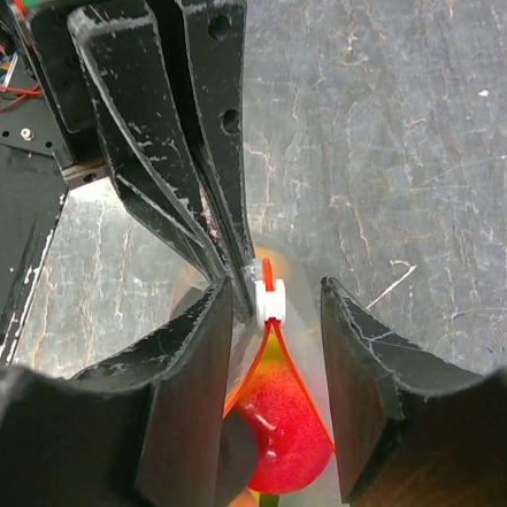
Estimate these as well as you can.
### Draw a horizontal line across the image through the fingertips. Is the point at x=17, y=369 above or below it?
In the image, the point at x=17, y=369 is below the fingertips.

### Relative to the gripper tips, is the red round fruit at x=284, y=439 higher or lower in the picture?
The red round fruit at x=284, y=439 is lower in the picture.

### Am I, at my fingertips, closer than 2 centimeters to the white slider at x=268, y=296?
Yes.

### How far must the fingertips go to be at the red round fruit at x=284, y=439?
Close to 5.3 inches.

